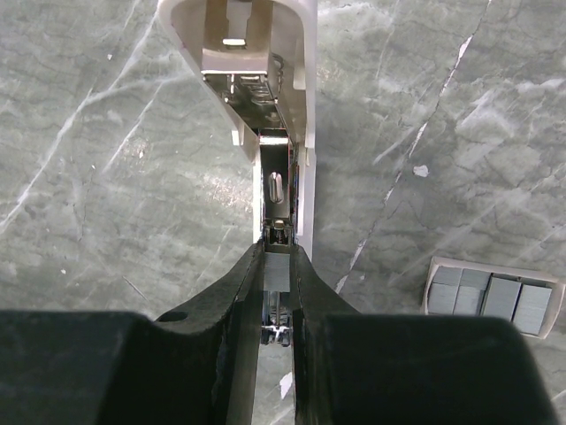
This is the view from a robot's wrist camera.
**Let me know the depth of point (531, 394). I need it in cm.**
2.9 centimetres

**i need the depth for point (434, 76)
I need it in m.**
0.157 metres

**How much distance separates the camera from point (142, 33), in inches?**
6.7 inches

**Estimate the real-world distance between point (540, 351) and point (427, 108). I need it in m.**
0.138 metres

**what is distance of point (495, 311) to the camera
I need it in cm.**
16.6 centimetres

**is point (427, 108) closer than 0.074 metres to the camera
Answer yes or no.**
No

